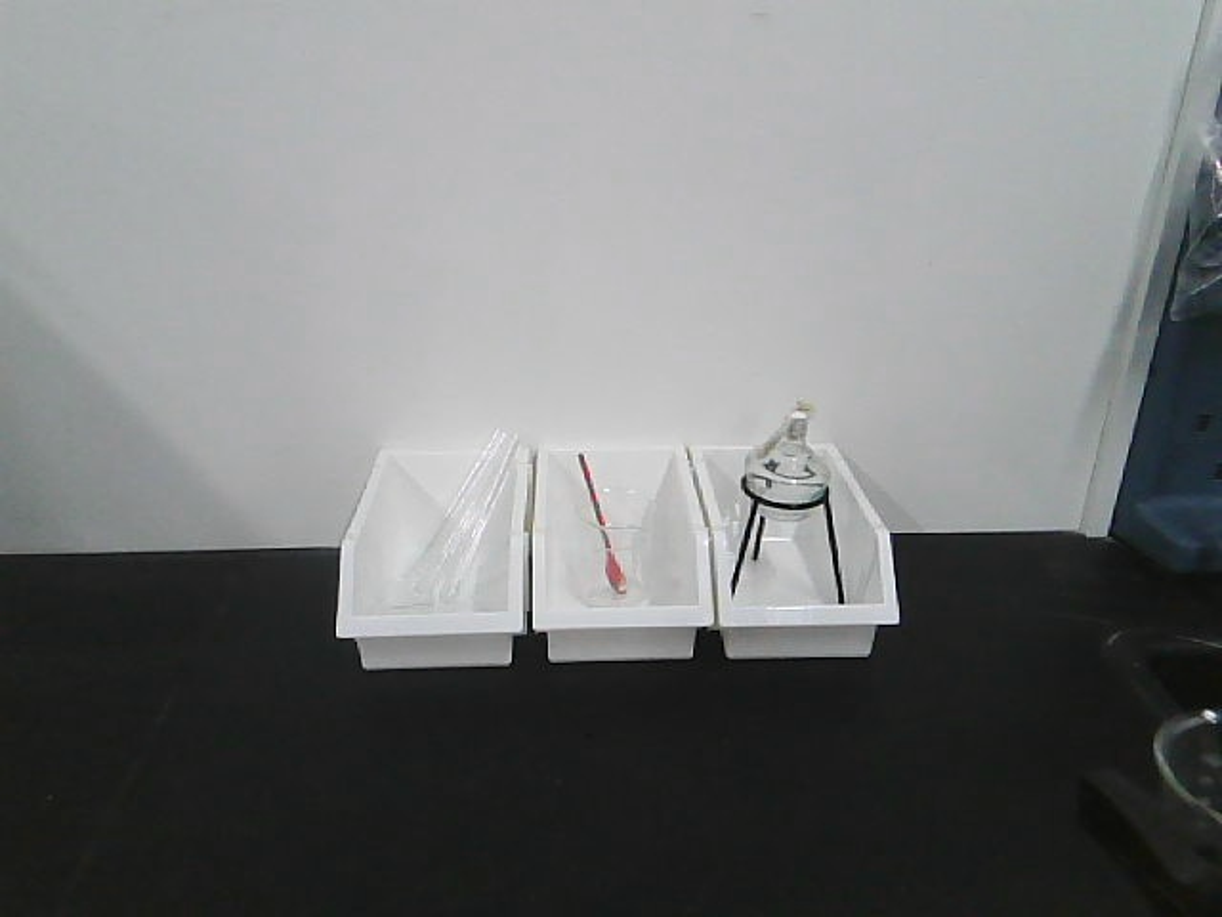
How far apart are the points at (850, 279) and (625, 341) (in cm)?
22.8
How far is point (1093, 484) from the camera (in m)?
1.013
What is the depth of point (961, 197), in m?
0.901
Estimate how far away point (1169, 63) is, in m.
0.841
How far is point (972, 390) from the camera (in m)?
0.986
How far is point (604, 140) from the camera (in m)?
0.857
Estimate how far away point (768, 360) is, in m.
0.947
